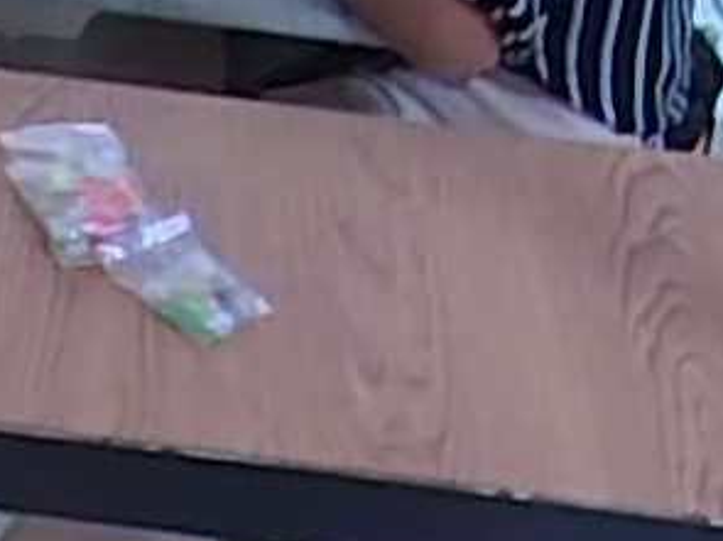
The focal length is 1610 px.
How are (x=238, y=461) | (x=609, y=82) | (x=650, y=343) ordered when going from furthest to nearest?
(x=609, y=82)
(x=650, y=343)
(x=238, y=461)

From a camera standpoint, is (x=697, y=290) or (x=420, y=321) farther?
(x=697, y=290)

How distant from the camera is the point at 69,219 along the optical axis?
30.65 inches

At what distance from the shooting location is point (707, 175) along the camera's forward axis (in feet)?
3.20

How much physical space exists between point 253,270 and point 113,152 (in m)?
0.11

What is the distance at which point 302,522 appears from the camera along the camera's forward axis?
706 mm

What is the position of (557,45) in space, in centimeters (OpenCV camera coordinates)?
(17.0, -19.9, 145.5)

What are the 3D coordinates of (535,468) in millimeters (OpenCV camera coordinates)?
(75, 87, 726)

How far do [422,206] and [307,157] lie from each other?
0.223ft

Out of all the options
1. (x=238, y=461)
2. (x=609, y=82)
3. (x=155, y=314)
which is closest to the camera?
(x=238, y=461)

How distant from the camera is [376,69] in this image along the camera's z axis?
61.68 inches

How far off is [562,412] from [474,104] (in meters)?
0.84

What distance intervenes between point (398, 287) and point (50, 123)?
20.8cm

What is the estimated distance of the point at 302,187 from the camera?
872mm

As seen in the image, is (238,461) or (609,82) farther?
(609,82)

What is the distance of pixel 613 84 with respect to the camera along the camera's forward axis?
5.143ft

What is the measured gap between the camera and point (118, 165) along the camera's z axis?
0.84 m

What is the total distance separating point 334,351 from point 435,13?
0.55 meters

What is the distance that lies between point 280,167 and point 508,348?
168 mm

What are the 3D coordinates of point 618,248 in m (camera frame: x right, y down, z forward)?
(0.137, -0.012, 0.900)

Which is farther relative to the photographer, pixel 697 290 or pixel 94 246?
pixel 697 290

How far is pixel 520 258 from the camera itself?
0.88 m

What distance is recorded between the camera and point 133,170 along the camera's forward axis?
0.84m
